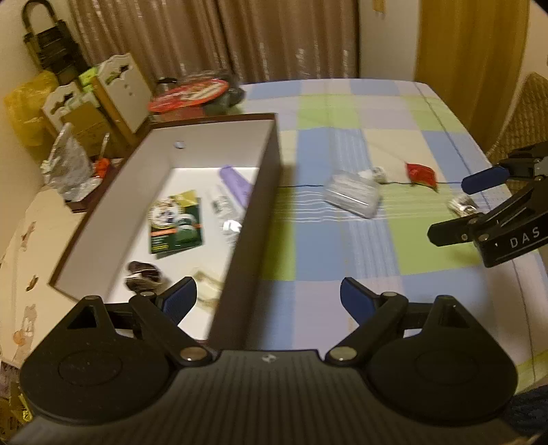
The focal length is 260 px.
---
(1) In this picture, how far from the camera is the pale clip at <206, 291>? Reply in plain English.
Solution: Roughly 0.320 m from the viewpoint.
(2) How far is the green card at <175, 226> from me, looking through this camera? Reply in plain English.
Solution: The green card at <175, 226> sits about 0.378 m away.
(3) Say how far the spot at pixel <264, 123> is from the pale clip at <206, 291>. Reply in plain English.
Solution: Best guess: 0.257 m.
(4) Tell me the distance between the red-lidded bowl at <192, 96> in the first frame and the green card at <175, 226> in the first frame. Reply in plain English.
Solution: That's roughly 0.315 m.
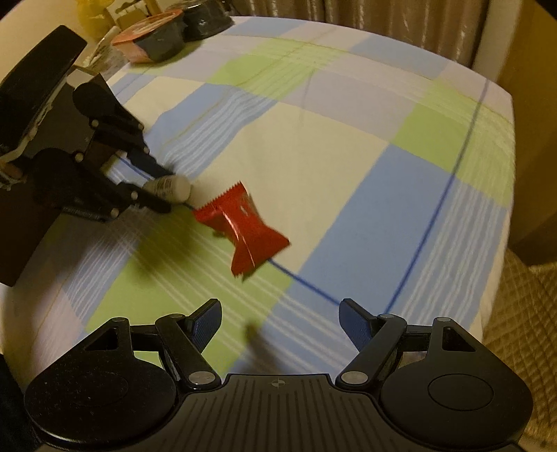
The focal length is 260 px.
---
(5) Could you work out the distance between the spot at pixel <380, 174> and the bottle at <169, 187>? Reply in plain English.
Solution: I get 0.184 m.
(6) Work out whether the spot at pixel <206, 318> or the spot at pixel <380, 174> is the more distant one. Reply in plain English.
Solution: It would be the spot at pixel <380, 174>.
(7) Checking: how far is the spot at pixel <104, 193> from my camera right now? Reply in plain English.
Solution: It's 0.159 m away.
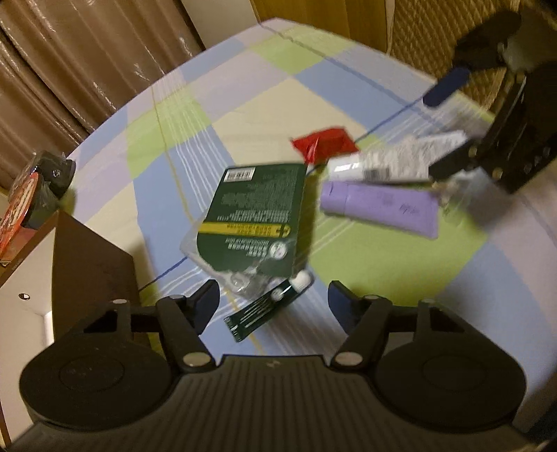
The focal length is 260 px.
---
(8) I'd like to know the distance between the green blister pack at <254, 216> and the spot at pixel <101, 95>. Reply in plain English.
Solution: Approximately 1.385 m.
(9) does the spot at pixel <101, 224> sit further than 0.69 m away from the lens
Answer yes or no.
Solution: No.
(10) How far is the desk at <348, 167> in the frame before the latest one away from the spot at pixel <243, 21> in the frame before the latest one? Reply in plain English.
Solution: It comes to 0.496 m.
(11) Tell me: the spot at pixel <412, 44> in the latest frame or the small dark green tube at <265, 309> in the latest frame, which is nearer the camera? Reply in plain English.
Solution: The small dark green tube at <265, 309> in the latest frame is the nearer one.
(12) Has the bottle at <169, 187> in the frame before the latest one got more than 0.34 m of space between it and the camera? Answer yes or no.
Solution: No.
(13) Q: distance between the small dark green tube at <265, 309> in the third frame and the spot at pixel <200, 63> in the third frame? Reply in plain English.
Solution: 0.525 m
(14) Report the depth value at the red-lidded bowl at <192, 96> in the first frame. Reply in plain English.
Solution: Depth: 0.494 m.
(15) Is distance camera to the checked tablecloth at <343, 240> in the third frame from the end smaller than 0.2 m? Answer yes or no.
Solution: No.
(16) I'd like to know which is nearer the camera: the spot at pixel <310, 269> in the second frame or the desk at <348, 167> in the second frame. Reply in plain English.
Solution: It looks like the spot at pixel <310, 269> in the second frame is nearer.
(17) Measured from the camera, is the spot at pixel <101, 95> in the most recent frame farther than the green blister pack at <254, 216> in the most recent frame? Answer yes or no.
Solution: Yes.
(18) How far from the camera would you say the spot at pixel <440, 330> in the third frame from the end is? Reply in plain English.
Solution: I'd say 0.062 m.
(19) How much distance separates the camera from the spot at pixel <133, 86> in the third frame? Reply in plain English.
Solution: That's 1.066 m.
